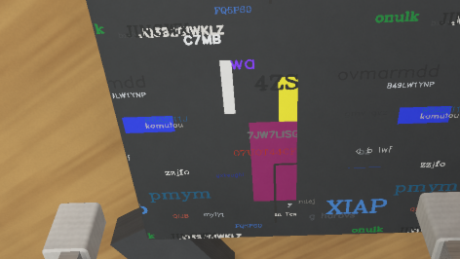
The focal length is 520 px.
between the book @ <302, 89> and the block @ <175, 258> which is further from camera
the block
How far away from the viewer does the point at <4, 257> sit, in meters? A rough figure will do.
about 0.27 meters
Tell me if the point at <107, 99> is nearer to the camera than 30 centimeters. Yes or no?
yes
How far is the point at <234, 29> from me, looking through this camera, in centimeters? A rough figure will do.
about 15 centimeters
